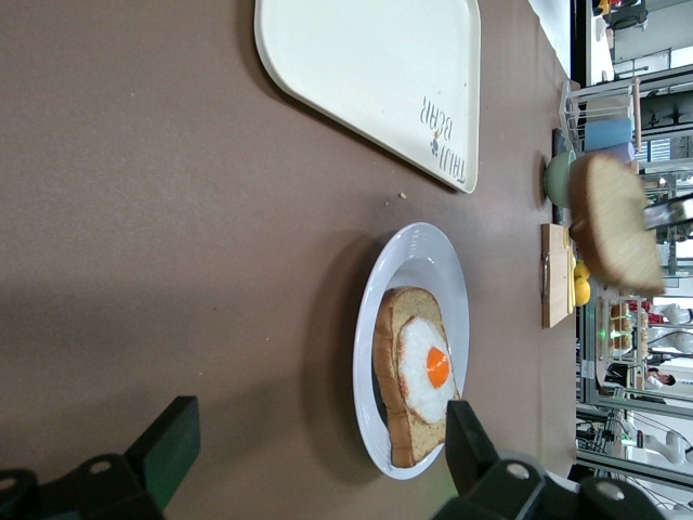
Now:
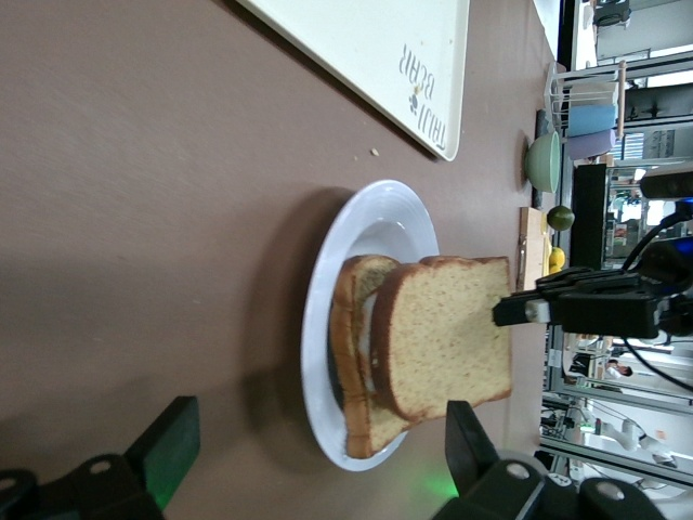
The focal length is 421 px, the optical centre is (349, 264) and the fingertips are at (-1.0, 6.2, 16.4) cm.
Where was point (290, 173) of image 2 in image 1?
[334, 225]
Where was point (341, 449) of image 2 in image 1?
[387, 459]
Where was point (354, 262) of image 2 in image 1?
[390, 295]
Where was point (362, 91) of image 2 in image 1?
[388, 146]
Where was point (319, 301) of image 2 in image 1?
[365, 332]
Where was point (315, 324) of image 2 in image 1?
[362, 350]
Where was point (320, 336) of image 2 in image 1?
[367, 360]
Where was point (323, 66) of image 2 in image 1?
[356, 132]
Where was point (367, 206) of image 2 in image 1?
[400, 248]
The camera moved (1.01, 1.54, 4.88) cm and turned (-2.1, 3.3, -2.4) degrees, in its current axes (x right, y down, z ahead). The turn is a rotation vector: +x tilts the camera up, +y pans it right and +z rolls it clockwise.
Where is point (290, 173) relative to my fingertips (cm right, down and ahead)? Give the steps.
In image 1: (334, 225)
Lens distortion: small
With the camera's turn undone = (334, 225) rotated by (2.1, -3.3, 2.4) degrees = (312, 208)
Parallax in y = 208 − 173 = 35 px
Pixels from centre = 208 − 264 = -56 px
Depth = (focal length × move down − pixels from centre × move ahead) ÷ parallax = (421 × 1.54 − (-56) × 4.88) ÷ 35 = (648.34 − (-273.28)) ÷ 35 = 921.62 ÷ 35 = 26.3 cm
Right of the camera = (x − centre x) × depth ÷ focal length = (290 − 349) × 26.3 ÷ 421 = -3.7 cm
Down from the camera = (y − centre y) × depth ÷ focal length = (173 − 264) × 26.3 ÷ 421 = -5.7 cm
Offset = (right, down, depth) − fingertips = (-3.7, -5.7, 26.3) − (-1.0, 6.2, 16.4) = (-2.7, -11.9, 9.9) cm
If I closed now, would that point be between the fingertips? no
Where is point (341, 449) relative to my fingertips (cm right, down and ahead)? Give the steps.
In image 1: (387, 459)
Lens distortion: small
With the camera's turn undone = (387, 459) rotated by (2.1, -3.3, 2.4) degrees = (355, 441)
Parallax in x = 355 − 341 = 14 px
Pixels from centre = 355 − 349 = 6 px
Depth = (focal length × move right − pixels from centre × move ahead) ÷ parallax = (421 × 1.01 − 6 × 4.88) ÷ 14 = (425.21 − 29.28) ÷ 14 = 395.93 ÷ 14 = 28.3 cm
Right of the camera = (x − centre x) × depth ÷ focal length = (341 − 349) × 28.3 ÷ 421 = -0.5 cm
Down from the camera = (y − centre y) × depth ÷ focal length = (449 − 264) × 28.3 ÷ 421 = 12.4 cm
Offset = (right, down, depth) − fingertips = (-0.5, 12.4, 28.3) − (-1.0, 6.2, 16.4) = (0.5, 6.2, 11.9) cm
If I closed now, would that point be between the fingertips? no
